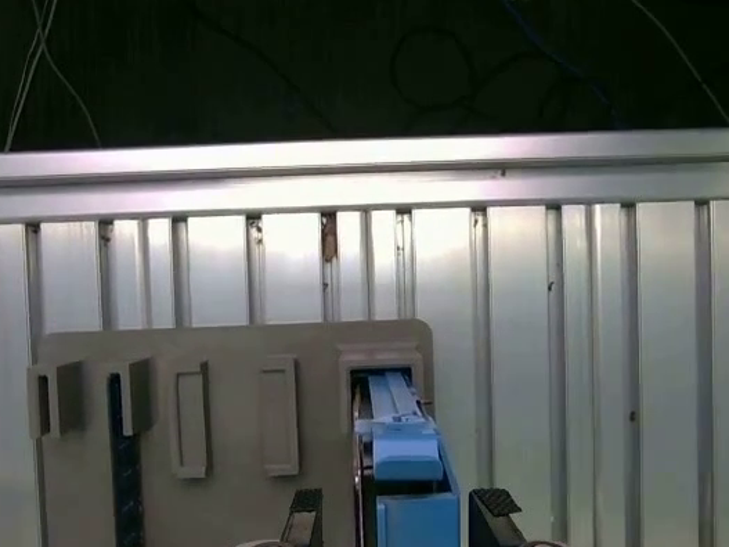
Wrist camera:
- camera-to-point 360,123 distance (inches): 44.2
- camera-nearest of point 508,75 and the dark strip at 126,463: dark strip at 126,463
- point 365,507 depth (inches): 5.4
